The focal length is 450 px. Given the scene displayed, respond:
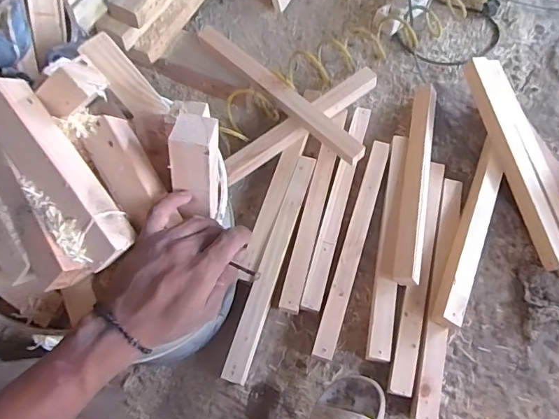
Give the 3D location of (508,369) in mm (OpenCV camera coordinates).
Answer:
(384, 267, 750)

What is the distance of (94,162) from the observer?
436 mm

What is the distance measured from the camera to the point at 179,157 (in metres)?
0.400

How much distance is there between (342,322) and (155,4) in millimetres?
711

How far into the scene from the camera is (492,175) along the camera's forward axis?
84.3cm

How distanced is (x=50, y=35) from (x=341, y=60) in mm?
646

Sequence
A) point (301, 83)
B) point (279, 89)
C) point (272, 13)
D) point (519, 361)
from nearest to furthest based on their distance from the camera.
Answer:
1. point (519, 361)
2. point (279, 89)
3. point (301, 83)
4. point (272, 13)

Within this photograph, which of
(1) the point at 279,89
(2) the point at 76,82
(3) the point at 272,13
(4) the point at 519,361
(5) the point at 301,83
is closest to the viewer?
(2) the point at 76,82

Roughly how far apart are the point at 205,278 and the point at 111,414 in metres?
0.430

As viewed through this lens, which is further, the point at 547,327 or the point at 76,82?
the point at 547,327

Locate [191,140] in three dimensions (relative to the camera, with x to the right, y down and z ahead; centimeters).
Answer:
(-7.5, -5.9, 38.6)

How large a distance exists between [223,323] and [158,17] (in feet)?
2.114

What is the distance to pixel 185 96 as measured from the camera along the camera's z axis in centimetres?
100.2

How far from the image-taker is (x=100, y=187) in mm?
420

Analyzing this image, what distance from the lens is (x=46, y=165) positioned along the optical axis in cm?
39.7

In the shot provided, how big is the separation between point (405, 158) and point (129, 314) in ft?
2.138

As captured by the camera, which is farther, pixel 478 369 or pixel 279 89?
pixel 279 89

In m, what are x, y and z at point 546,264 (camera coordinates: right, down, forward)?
(0.478, 0.097, 0.795)

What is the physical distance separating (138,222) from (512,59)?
0.974 metres

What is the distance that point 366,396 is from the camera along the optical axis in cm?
67.4

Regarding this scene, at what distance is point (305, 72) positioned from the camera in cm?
102.7

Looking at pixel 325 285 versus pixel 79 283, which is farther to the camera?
pixel 325 285

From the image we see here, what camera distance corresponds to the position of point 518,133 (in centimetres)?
83.5
